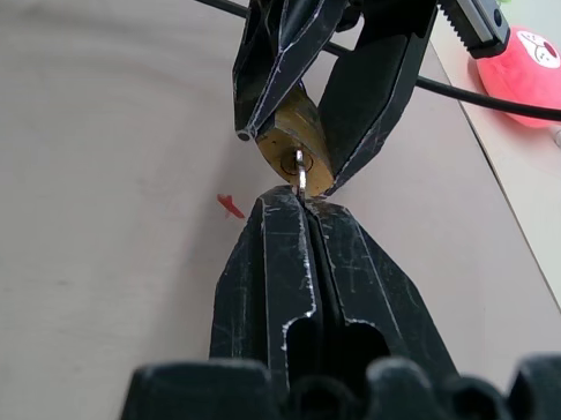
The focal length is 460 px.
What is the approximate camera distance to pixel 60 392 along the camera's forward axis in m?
0.15

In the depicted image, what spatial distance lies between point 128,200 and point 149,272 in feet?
0.10

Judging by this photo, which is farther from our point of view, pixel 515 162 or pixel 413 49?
pixel 515 162

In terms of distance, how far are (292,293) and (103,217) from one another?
13.2 cm

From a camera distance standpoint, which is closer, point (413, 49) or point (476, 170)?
point (413, 49)

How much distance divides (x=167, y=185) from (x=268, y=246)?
0.439 feet

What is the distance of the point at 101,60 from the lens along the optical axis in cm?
20.8

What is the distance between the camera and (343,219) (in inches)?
3.27

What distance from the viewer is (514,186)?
0.33 metres

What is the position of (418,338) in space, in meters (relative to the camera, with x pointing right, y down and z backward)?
(0.018, 0.017, -0.062)

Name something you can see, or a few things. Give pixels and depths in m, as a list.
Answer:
- tiny red scrap [231,207]: 0.208 m
- key [301,169]: 0.117 m

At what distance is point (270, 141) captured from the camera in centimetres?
11.2

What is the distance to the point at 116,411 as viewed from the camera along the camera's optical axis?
0.15m

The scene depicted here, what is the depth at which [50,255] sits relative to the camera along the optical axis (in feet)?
0.53

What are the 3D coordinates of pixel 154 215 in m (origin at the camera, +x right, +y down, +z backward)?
(-0.052, 0.002, -0.188)

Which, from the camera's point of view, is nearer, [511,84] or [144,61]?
[144,61]

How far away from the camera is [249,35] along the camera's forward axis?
110 millimetres

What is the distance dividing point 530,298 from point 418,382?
26.7 centimetres
